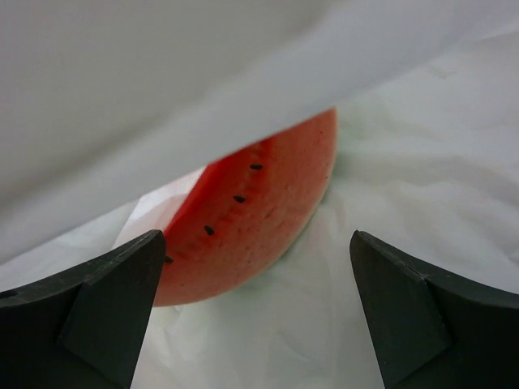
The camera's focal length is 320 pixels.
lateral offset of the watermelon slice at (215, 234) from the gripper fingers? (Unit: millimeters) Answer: 18 millimeters to the left
